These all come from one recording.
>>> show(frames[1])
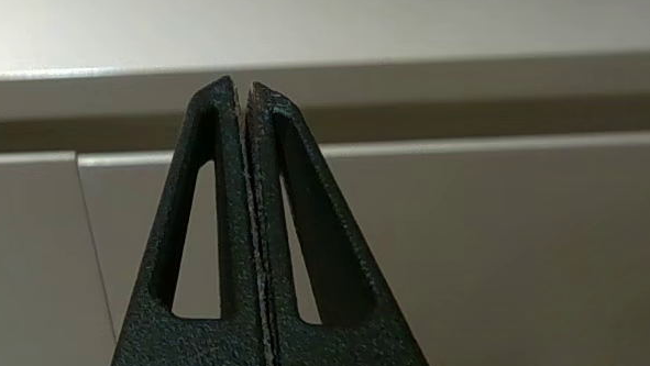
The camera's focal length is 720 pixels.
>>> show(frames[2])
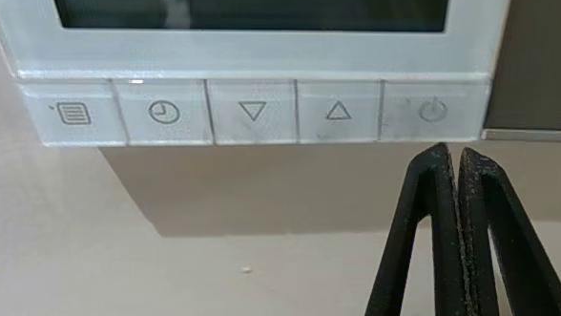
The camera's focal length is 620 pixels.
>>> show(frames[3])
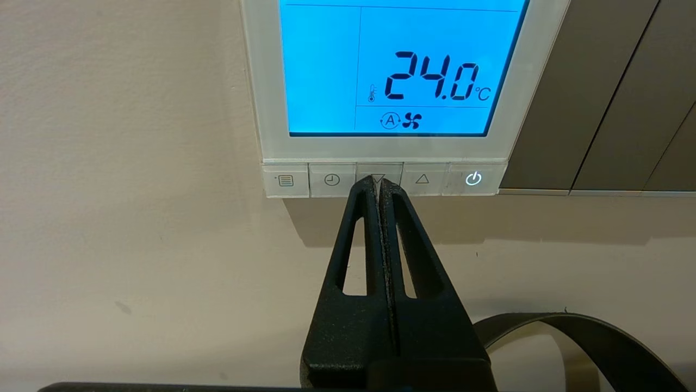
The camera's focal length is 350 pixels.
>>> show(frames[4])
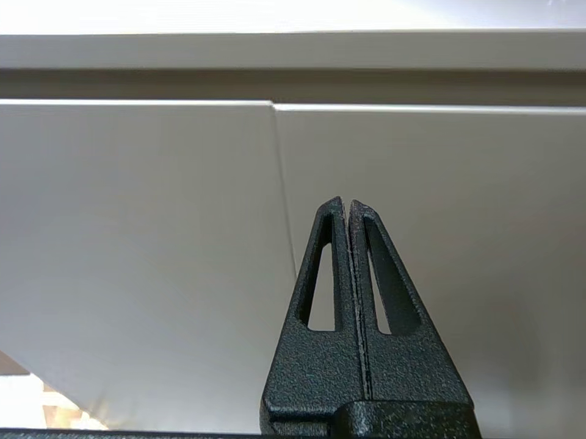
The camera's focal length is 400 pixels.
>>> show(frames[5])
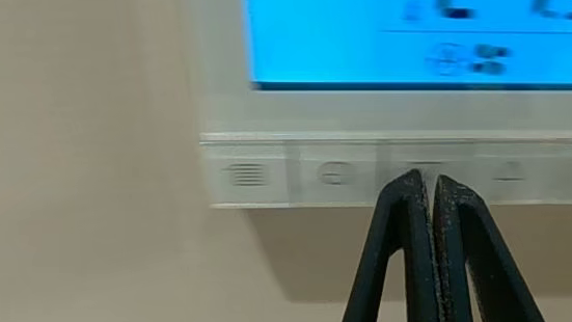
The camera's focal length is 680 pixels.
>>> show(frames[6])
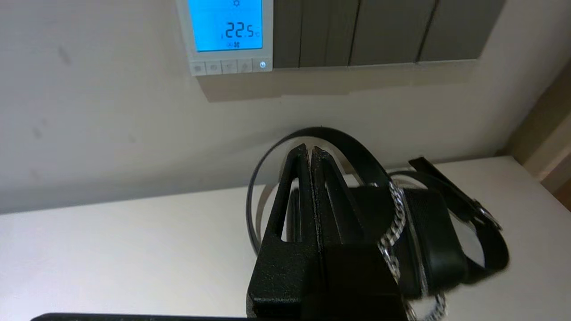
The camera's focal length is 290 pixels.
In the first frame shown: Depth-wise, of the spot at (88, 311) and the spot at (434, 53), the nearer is the spot at (434, 53).
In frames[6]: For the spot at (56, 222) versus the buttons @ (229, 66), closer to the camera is the buttons @ (229, 66).
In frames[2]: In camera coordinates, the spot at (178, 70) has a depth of 11.4 centimetres.
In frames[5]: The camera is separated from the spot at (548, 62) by 10.7 centimetres.
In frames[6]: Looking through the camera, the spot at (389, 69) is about 35.0 centimetres away.
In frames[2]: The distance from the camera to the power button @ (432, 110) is 11.6 centimetres.
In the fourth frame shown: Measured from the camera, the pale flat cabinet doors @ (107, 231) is 41.7 centimetres away.
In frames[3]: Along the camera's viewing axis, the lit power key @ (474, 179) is 12.4 centimetres out.
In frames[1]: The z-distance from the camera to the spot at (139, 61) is 31.3 centimetres.
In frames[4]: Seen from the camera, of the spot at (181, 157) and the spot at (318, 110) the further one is the spot at (181, 157).
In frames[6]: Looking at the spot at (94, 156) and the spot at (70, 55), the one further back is the spot at (94, 156).
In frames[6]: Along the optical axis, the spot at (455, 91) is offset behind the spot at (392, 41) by 8.3 centimetres.
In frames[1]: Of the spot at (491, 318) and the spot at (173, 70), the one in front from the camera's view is the spot at (173, 70).
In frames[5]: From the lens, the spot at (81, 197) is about 15.1 centimetres away.
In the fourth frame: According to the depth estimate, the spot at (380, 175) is 31.3 centimetres from the camera.
